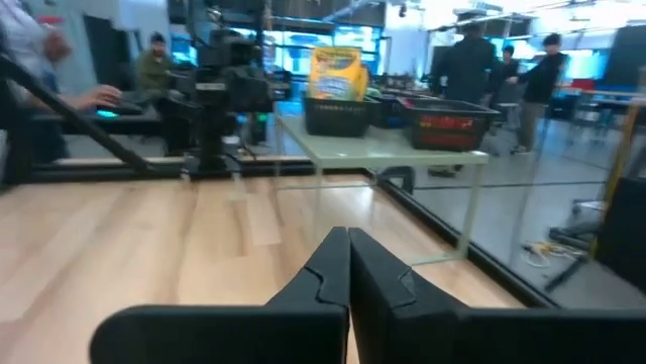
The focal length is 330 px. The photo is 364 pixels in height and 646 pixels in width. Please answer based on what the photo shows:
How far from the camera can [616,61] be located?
2.479m

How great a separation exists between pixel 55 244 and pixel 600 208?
3421 mm

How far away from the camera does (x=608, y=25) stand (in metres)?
3.339

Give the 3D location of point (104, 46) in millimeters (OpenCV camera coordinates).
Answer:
(-2170, -1390, 3261)

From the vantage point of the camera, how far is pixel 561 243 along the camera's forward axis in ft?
7.556

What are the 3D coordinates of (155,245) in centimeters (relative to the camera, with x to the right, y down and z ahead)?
(-23.0, 8.6, 45.8)

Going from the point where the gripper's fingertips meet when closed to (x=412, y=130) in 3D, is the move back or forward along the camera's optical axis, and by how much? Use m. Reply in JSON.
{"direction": "forward", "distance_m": 0.300}

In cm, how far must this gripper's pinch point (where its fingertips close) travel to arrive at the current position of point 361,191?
60.1

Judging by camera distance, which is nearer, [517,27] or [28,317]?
[28,317]

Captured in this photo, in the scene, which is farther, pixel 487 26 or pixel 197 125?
pixel 487 26

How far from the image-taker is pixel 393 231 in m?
0.538

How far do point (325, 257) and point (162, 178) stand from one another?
0.713 m

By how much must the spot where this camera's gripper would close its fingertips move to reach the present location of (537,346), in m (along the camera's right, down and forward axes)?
(0.012, -0.002, -0.076)

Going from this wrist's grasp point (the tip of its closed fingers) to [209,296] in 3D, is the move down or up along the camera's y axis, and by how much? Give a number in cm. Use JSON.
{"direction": "down", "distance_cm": 10.7}

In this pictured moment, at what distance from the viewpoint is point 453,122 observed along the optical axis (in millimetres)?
407

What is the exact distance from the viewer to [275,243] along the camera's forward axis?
48.2cm

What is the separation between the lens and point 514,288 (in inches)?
15.47

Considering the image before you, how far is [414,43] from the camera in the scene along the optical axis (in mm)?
4295

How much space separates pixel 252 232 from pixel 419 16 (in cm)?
451.2

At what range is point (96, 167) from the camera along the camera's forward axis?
0.702 meters

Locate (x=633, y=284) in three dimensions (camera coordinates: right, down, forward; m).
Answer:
(1.796, 0.574, 1.854)

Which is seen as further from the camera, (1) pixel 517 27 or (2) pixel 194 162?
(1) pixel 517 27

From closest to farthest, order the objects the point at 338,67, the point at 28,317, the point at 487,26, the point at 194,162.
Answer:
the point at 28,317
the point at 338,67
the point at 194,162
the point at 487,26

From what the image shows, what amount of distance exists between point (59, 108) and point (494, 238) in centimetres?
252.2

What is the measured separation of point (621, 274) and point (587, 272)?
168mm

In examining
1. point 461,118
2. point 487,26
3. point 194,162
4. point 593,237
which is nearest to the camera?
point 461,118

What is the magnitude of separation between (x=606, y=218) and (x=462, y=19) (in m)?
3.068
